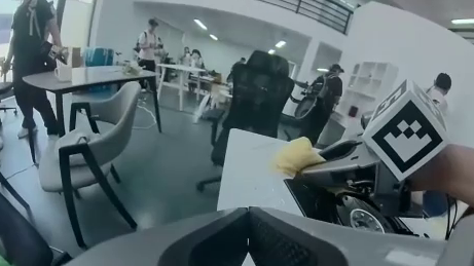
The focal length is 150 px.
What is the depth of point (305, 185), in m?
0.233
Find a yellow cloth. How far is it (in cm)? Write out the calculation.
Location: (296, 155)
Endpoints: (281, 171), (312, 147)
Size in pixels = √((312 − 281)² + (171 − 147)²) = 39 px
True size ≈ 6.5 cm
Distance = focal length × true size / size in pixels = 150 × 6.5 / 39 = 25.0 cm
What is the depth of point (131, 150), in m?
1.344
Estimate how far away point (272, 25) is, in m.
3.639
